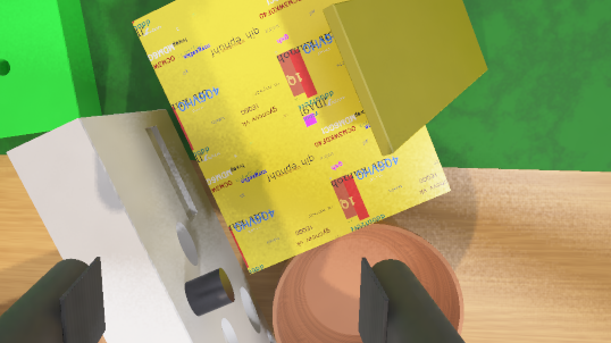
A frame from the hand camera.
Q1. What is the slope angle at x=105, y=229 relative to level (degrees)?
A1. 0°

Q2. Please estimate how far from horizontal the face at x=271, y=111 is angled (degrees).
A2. 0°

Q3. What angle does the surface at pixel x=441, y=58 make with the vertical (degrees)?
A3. 35°

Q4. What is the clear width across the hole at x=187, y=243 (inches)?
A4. 0.8 in

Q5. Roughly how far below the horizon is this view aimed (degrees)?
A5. 81°

